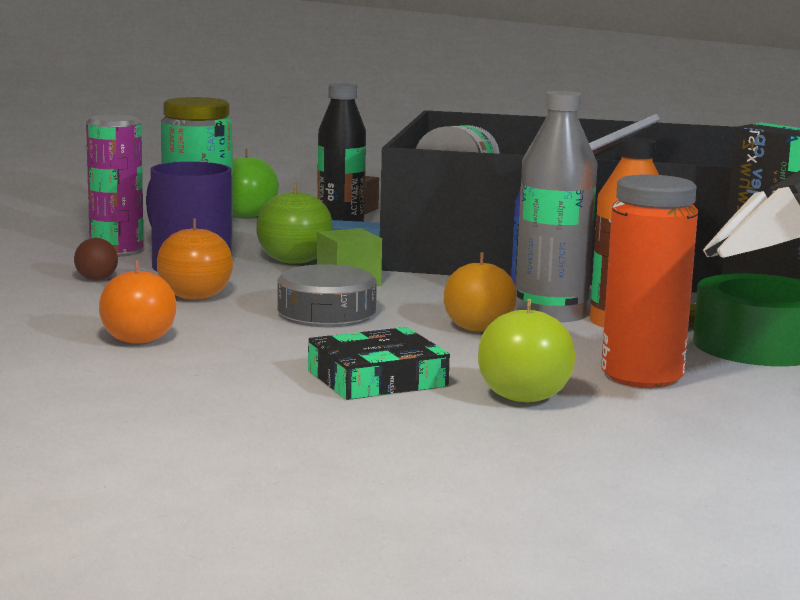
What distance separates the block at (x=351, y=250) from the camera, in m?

1.35

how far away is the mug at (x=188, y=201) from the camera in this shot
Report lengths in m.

1.37

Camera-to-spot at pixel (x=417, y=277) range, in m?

1.41

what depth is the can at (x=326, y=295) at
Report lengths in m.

1.23

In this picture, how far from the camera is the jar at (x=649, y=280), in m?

1.08

